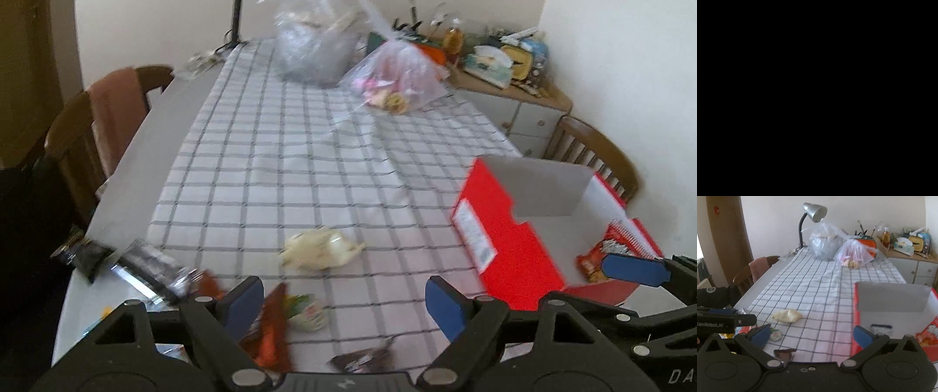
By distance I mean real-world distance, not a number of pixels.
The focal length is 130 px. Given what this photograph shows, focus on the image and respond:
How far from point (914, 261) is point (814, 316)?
0.886 meters

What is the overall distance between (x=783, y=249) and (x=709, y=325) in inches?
47.82

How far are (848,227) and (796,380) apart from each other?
46.48 inches

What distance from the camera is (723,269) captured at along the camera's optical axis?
1792 millimetres

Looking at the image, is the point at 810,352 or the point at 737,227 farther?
the point at 737,227

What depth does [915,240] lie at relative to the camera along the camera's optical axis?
78.6 cm

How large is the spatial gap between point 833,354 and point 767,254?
4.112ft

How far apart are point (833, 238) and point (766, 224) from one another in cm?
75.9

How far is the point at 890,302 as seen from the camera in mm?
363

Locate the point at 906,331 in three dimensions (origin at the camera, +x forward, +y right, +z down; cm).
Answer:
(30.7, 27.1, 11.1)

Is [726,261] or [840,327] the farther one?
[726,261]

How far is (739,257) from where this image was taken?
224.8 cm

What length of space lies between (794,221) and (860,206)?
2.015 ft

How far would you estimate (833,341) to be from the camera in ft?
1.070

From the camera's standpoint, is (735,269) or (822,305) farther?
(735,269)

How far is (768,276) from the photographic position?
2.331 ft

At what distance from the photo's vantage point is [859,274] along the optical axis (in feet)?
2.042

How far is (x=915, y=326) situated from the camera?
31.2 cm

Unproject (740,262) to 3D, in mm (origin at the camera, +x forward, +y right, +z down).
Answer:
(2268, -1597, -664)

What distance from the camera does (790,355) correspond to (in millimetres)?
290

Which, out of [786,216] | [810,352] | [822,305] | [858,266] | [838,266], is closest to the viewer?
[810,352]

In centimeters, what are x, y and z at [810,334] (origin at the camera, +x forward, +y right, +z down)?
(35.3, -1.9, 11.4)

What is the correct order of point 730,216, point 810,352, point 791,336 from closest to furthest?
point 810,352 → point 791,336 → point 730,216
